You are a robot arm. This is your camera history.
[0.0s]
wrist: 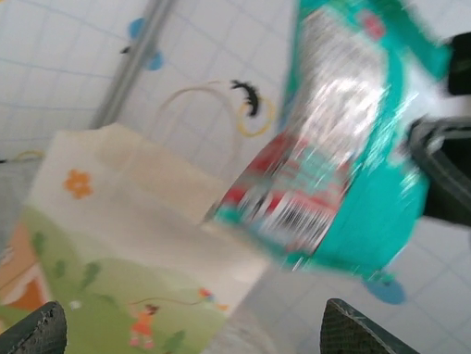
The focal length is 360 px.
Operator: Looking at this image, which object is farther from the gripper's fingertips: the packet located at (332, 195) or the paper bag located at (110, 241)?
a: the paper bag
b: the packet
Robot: a
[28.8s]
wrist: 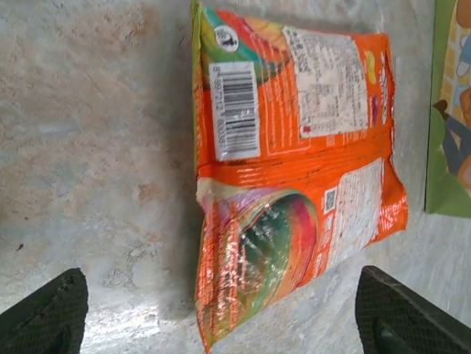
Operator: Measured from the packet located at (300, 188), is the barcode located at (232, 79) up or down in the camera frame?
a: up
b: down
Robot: a
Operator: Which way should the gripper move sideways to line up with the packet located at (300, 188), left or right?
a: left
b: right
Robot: b
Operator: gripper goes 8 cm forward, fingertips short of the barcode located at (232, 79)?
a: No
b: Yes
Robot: a
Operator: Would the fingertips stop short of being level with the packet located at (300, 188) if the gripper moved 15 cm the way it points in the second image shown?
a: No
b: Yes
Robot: a
